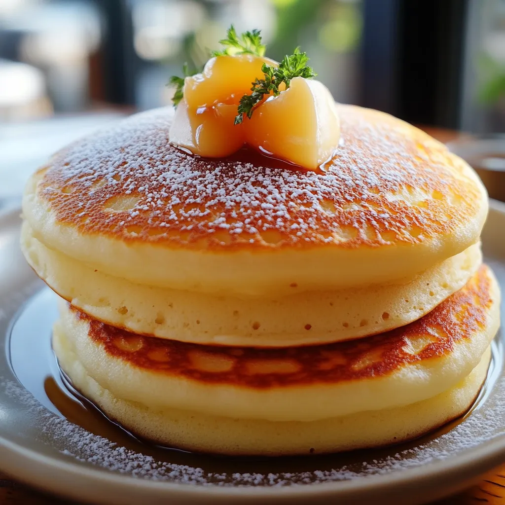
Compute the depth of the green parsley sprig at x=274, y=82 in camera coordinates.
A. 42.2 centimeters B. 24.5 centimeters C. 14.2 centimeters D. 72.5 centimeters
B.
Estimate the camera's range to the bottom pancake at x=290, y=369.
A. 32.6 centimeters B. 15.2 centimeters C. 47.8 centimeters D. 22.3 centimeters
D.
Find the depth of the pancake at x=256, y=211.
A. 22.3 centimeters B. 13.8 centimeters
A.
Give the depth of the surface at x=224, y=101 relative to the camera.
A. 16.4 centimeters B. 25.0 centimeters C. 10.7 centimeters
B.
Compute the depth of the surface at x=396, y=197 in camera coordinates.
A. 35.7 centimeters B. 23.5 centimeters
B.
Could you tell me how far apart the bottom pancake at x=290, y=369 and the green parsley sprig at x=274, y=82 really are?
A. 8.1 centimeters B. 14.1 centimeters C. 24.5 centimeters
A.
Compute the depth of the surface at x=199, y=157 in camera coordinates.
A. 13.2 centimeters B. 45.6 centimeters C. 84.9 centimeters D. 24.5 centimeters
D.
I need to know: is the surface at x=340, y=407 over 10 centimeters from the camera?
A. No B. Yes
B.
